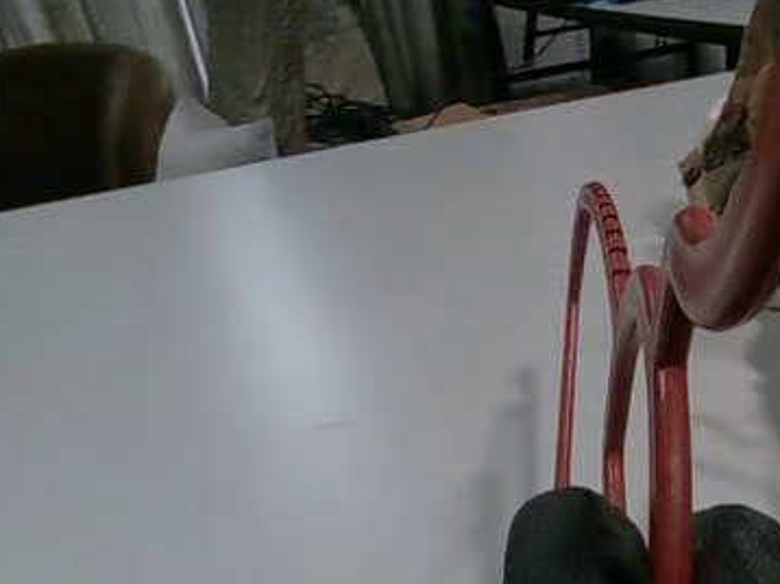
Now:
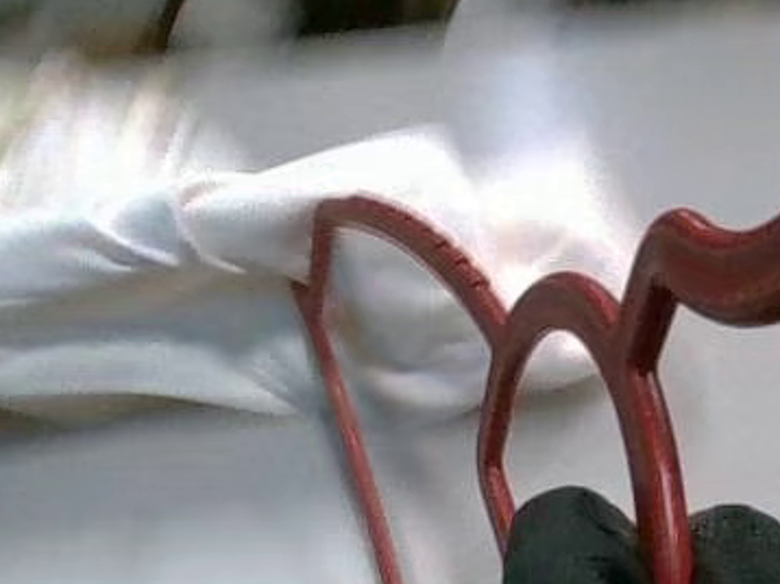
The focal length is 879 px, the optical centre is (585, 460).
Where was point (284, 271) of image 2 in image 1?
moved
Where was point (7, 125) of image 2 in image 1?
out of view
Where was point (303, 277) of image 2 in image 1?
moved
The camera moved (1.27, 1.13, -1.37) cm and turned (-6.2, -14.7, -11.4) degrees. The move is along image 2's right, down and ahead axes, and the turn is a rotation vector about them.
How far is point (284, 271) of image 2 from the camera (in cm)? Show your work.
Match in image 1: it moved, so can't triangulate
Depth ≈ 24.9 cm
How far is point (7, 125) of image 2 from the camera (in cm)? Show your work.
Match in image 1: out of view, so can't triangulate
Depth ≈ 36.8 cm
